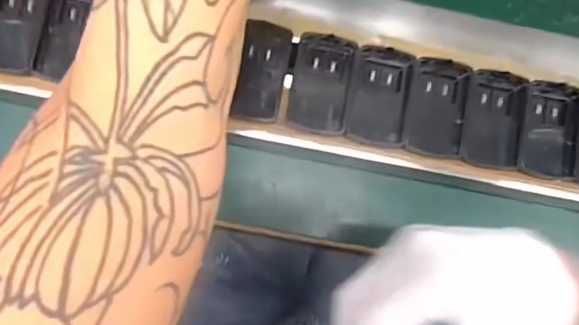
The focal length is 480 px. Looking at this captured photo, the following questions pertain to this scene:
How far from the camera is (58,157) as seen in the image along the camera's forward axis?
0.513 feet

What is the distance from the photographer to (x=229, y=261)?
48.1 cm

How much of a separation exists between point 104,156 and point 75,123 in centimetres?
1.5

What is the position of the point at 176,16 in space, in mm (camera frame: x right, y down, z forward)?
(-38, -49, 160)

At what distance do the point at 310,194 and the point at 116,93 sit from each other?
25.6 centimetres

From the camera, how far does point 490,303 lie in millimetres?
236

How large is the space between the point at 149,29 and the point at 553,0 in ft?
1.329

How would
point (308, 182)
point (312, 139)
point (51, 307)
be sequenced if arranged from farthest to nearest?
1. point (308, 182)
2. point (312, 139)
3. point (51, 307)

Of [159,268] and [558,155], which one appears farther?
[558,155]

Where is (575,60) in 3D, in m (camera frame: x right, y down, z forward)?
(0.227, -0.081, 0.380)

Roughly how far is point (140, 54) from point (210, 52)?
0.025 metres

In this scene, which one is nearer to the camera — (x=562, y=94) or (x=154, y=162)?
(x=154, y=162)

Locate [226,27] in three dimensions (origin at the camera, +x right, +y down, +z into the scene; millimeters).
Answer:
(-23, -50, 179)

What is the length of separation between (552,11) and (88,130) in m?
0.423

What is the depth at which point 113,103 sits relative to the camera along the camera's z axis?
6.20 inches

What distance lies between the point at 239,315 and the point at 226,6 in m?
0.372

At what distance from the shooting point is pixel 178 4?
0.160 meters

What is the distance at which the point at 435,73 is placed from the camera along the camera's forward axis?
35.4cm

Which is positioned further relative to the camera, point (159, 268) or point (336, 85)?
point (336, 85)

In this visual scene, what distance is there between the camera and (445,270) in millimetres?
236

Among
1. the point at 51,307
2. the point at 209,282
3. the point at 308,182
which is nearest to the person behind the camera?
the point at 51,307

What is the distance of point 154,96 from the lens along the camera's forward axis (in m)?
0.162

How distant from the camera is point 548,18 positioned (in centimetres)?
42.6
